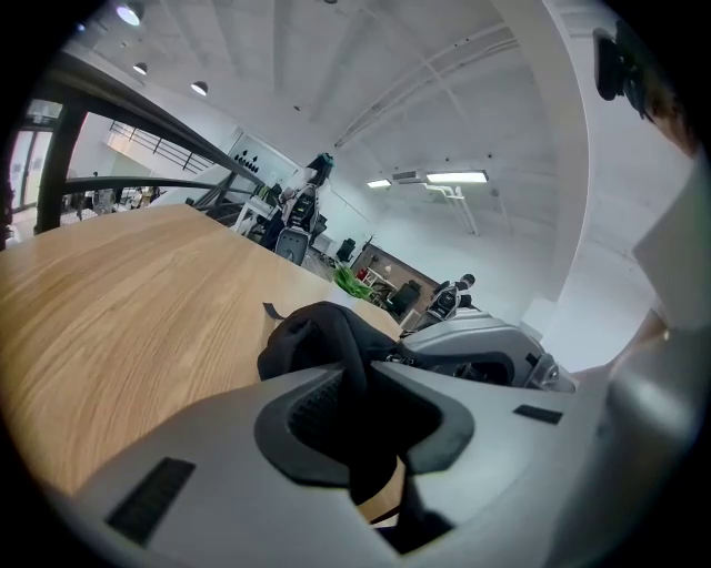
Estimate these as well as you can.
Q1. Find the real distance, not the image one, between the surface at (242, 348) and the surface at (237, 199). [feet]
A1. Just about 19.7 feet.

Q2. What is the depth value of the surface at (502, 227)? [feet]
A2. 8.7 feet or so.

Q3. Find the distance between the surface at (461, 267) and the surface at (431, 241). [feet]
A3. Looks like 3.7 feet.

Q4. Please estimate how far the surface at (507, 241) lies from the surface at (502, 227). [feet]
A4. approx 1.1 feet

